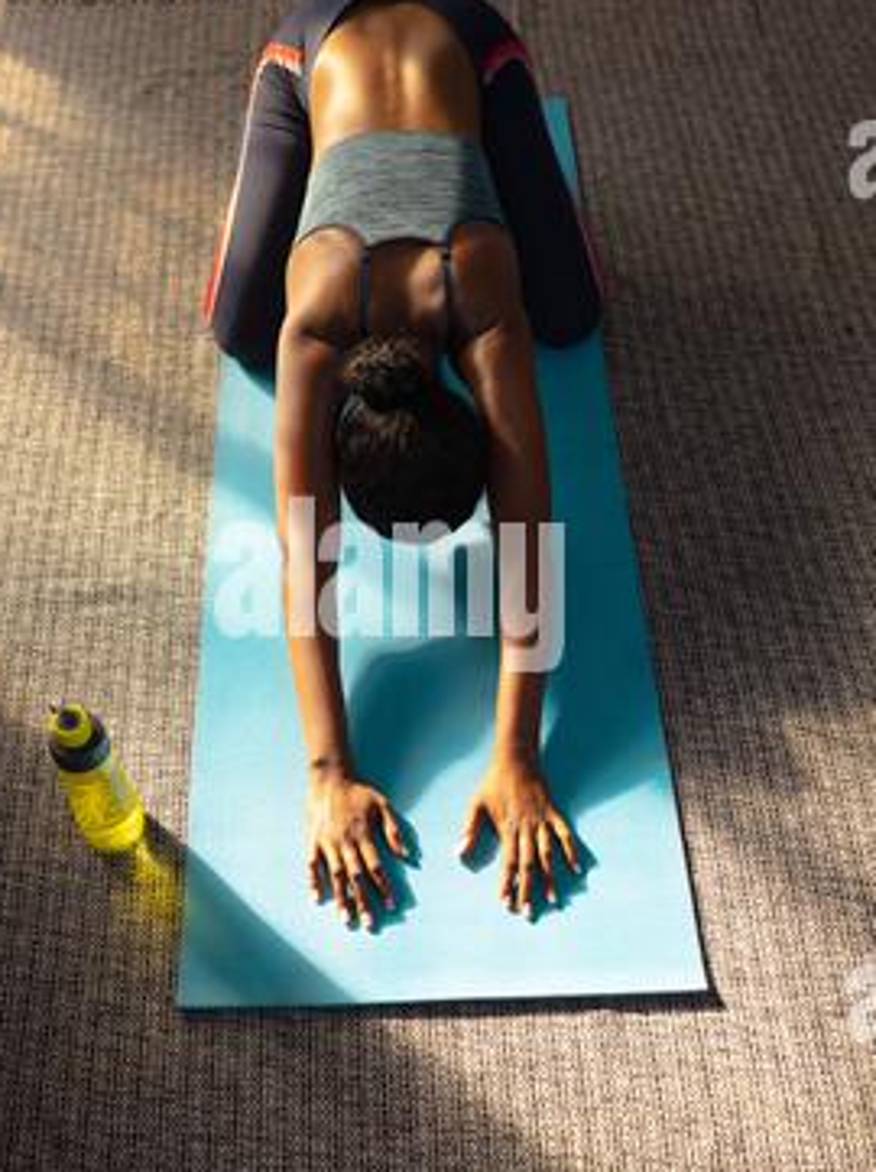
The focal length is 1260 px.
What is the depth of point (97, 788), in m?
1.408
